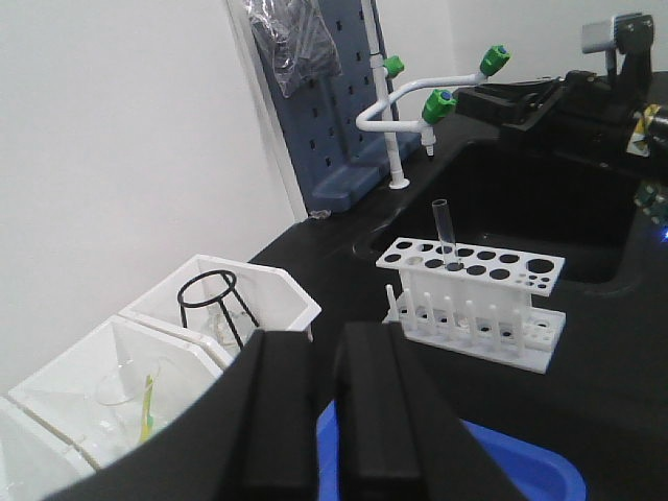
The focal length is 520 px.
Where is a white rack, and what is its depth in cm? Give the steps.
Pixel: (472, 310)
Endpoints: (461, 352), (477, 245)
Apparent span = sqrt((477 - 461)^2 + (352 - 245)^2) = 108 px
Real span ≈ 13.8 cm
Distance = focal length * real span / apparent span = 520 * 13.8 / 108 = 66.4 cm
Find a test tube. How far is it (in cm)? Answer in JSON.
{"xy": [442, 209], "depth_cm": 64.1}
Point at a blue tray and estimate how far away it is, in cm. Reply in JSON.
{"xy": [541, 474], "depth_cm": 47.0}
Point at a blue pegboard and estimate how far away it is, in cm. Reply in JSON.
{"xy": [339, 161], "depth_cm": 113.3}
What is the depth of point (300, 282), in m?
0.881
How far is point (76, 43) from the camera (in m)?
0.710
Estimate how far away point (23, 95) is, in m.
0.666
